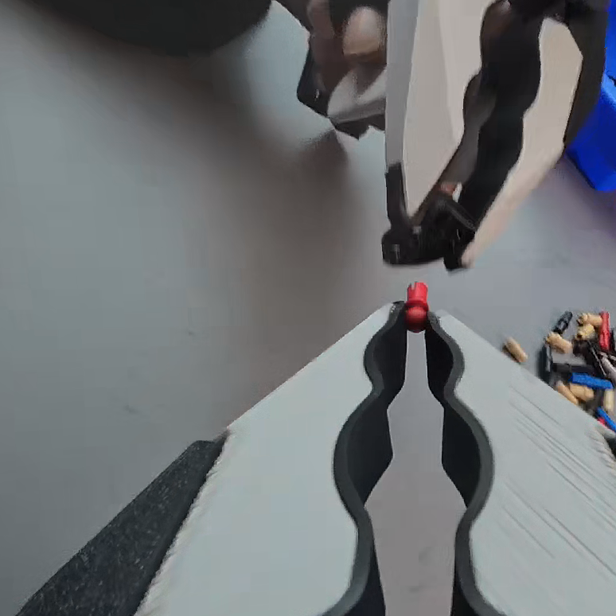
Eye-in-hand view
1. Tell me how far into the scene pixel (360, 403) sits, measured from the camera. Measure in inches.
Roughly 4.0 inches.
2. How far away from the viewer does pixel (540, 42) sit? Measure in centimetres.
Roughly 20.0 centimetres from the viewpoint.
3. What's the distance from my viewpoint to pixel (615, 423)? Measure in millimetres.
Roughly 274 millimetres from the viewpoint.
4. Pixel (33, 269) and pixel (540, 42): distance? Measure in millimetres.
It comes to 182 millimetres.
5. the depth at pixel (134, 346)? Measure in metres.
Pixel (134, 346) sits about 0.232 metres away.
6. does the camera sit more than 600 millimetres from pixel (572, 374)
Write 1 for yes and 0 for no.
0
